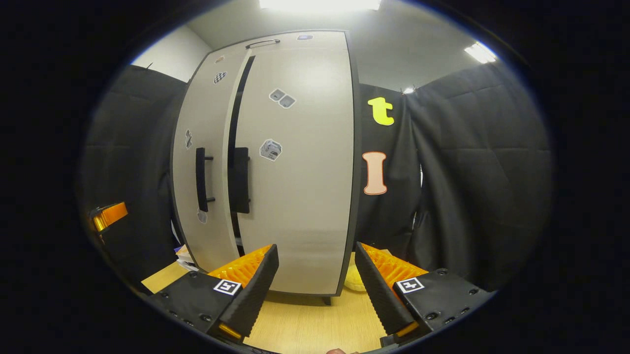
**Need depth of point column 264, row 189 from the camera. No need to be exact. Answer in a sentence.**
It's roughly 30 cm from the lens.

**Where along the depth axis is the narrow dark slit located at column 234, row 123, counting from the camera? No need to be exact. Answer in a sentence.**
I'd estimate 28 cm.

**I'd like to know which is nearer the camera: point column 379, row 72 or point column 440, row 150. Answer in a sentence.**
That's point column 440, row 150.

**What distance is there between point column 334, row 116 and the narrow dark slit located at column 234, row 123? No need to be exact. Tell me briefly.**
Best guess: 21 cm.

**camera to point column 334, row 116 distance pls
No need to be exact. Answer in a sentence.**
It's roughly 29 cm from the lens.

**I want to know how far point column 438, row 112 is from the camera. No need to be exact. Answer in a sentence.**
Its depth is about 71 cm.

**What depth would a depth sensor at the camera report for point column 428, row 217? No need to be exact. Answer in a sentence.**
I'd say 81 cm.

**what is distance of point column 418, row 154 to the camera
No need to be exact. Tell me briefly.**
Around 96 cm.

